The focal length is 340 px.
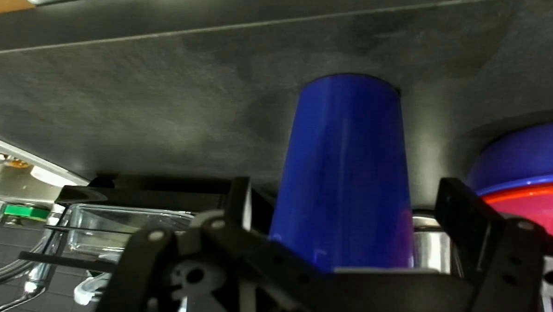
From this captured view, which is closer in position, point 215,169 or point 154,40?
point 154,40

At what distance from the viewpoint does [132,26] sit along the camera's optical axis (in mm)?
188

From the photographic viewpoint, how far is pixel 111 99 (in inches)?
10.38

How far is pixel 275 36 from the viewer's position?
17.0 centimetres

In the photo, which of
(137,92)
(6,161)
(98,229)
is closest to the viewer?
(137,92)

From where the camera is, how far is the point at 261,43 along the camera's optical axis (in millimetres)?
176

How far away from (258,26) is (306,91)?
5.1cm

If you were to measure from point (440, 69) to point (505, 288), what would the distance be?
12.2cm

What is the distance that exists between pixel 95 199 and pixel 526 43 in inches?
18.07

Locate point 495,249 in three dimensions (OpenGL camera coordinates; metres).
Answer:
(0.062, -0.026, -0.096)

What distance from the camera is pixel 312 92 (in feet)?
0.64

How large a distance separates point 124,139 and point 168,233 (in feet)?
0.86

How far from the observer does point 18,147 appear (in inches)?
16.47

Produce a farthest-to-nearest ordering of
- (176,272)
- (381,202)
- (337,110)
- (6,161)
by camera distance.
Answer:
(6,161) > (337,110) > (381,202) > (176,272)

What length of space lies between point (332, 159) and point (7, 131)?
377mm

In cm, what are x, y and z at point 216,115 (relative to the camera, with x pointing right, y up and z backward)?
(-4.6, 3.1, -26.2)

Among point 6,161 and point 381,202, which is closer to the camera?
point 381,202

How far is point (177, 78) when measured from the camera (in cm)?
22.3

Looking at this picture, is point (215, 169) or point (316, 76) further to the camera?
point (215, 169)

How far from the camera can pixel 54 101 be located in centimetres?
28.2

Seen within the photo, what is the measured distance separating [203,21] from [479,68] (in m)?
0.14

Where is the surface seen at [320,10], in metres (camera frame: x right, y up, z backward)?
(0.020, 0.065, -0.151)

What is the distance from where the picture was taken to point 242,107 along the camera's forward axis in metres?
0.24
